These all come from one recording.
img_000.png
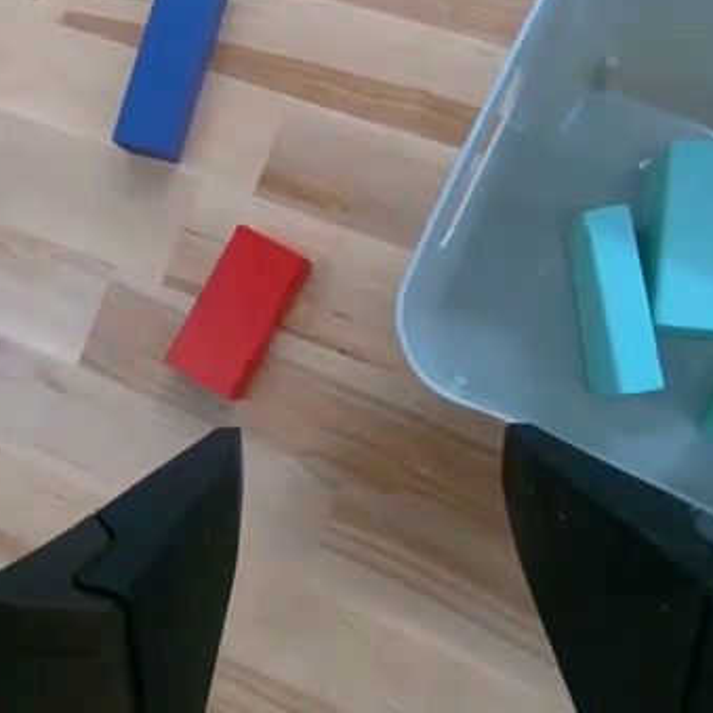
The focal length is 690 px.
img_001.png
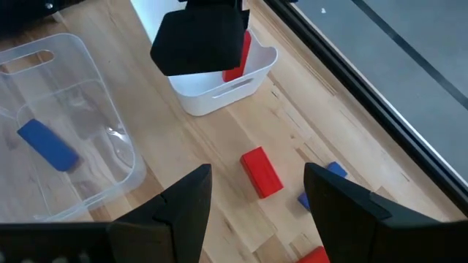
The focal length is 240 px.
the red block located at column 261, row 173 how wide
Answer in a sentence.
The red block located at column 261, row 173 measures 3.4 cm across.
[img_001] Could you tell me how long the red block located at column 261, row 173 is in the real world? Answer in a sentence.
The estimate for the length of the red block located at column 261, row 173 is 6.0 cm.
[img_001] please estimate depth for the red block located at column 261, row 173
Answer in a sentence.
The camera depth at the red block located at column 261, row 173 is 30.0 cm.
